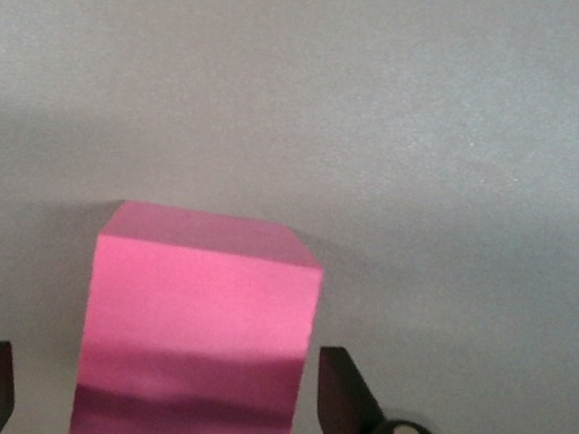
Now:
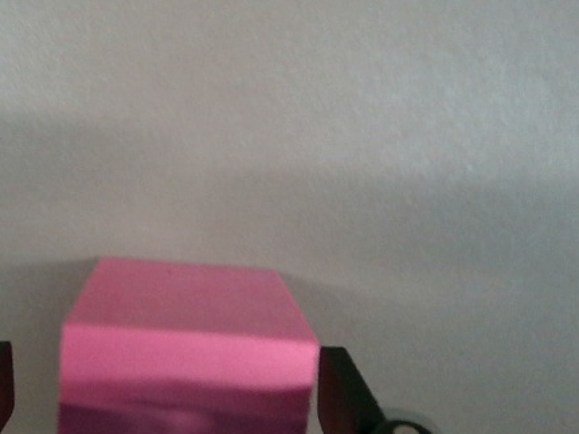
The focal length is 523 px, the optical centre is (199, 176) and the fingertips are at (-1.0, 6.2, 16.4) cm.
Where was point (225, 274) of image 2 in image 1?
[240, 225]
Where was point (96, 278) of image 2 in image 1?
[122, 212]
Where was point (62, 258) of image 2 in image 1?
[88, 200]
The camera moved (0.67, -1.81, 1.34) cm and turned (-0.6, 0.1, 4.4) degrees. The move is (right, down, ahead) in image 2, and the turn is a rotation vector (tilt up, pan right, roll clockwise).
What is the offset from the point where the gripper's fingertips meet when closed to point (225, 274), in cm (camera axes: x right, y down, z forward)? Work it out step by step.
Same point in image 1: (240, 225)
Lens distortion: small
Corrected for the turn = (240, 225) rotated by (0.6, -0.1, -4.4) degrees = (242, 216)
Disparity in y = 216 − 274 = -58 px
Pixels from centre = 216 − 176 = 40 px
Depth = (focal length × move down − pixels from centre × move ahead) ÷ disparity = (523 × (-1.81) − 40 × 1.34) ÷ (-58) = (-946.63 − 53.6) ÷ (-58) = -1000.23 ÷ (-58) = 17.2 cm
Right of the camera = (x − centre x) × depth ÷ focal length = (225 − 199) × 17.2 ÷ 523 = 0.9 cm
Down from the camera = (y − centre y) × depth ÷ focal length = (274 − 176) × 17.2 ÷ 523 = 3.2 cm
Offset = (right, down, depth) − fingertips = (0.9, 3.2, 17.2) − (-1.0, 6.2, 16.4) = (1.9, -3.0, 0.8) cm
Between the fingers? no
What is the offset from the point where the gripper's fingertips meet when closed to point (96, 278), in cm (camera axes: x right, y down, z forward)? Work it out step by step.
Same point in image 1: (122, 212)
Lens distortion: small
Corrected for the turn = (122, 212) rotated by (0.6, -0.1, -4.4) degrees = (124, 212)
Disparity in y = 212 − 278 = -66 px
Pixels from centre = 212 − 176 = 36 px
Depth = (focal length × move down − pixels from centre × move ahead) ÷ disparity = (523 × (-1.81) − 36 × 1.34) ÷ (-66) = (-946.63 − 48.24) ÷ (-66) = -994.87 ÷ (-66) = 15.1 cm
Right of the camera = (x − centre x) × depth ÷ focal length = (96 − 199) × 15.1 ÷ 523 = -3.0 cm
Down from the camera = (y − centre y) × depth ÷ focal length = (278 − 176) × 15.1 ÷ 523 = 2.9 cm
Offset = (right, down, depth) − fingertips = (-3.0, 2.9, 15.1) − (-1.0, 6.2, 16.4) = (-2.0, -3.3, -1.3) cm
Between the fingers? no
